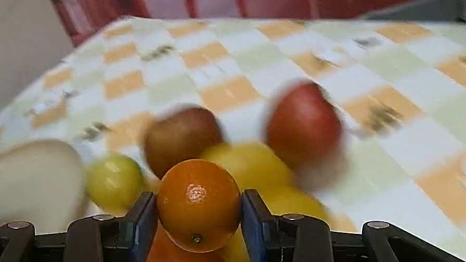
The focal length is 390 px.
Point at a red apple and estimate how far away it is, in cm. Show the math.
Position in the image: (304, 131)
Edge pixels: (270, 148), (333, 106)
Size in the image = √((333 - 270)² + (148 - 106)²) = 76 px
Physical size ≈ 5.2 cm
Distance from the camera = focal length · physical size / size in the image = 390 · 5.2 / 76 = 26.7 cm
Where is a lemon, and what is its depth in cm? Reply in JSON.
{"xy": [113, 178], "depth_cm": 29.2}
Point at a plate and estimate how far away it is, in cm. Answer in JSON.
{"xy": [33, 183], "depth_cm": 37.5}
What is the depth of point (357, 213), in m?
0.239
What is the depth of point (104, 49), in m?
0.637
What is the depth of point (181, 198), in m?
0.129
